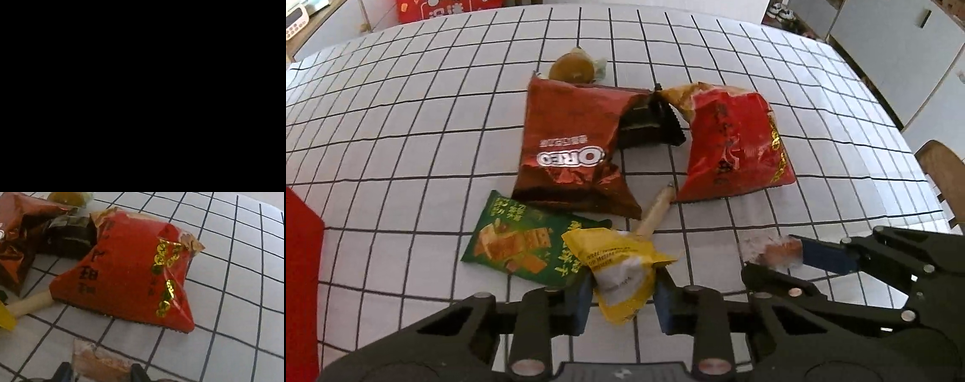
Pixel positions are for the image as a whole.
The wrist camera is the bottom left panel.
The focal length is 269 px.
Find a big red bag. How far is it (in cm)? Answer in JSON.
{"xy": [128, 269], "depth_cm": 16.5}
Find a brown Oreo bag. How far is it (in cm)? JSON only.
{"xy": [2, 244], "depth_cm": 19.1}
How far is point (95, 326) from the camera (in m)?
0.20
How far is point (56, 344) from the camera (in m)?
0.19
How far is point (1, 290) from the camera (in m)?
0.21
